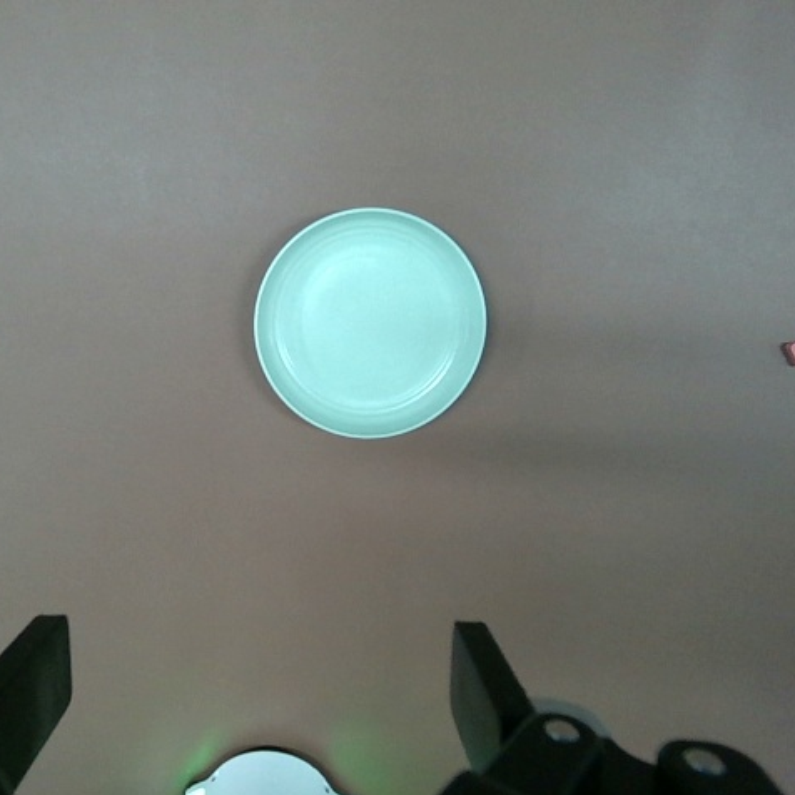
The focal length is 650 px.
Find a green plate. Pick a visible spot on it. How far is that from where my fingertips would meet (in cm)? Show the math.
Where the fingertips would meet: pixel (263, 652), depth ≈ 16.4 cm
Green plate: pixel (369, 323), depth ≈ 57.9 cm
Forward = object depth - fingertip depth = 57.9 - 16.4 = 41.5 cm
Right of the fingertips ≈ 6.9 cm
Down from the fingertips ≈ -13.8 cm
Total distance = sqrt(forward^2 + right^2 + down^2) = sqrt(41.5^2 + 6.9^2 + (-13.8)^2) = 44.3 cm
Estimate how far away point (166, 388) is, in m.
0.606
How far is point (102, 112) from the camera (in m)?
0.546
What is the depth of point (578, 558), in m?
0.635
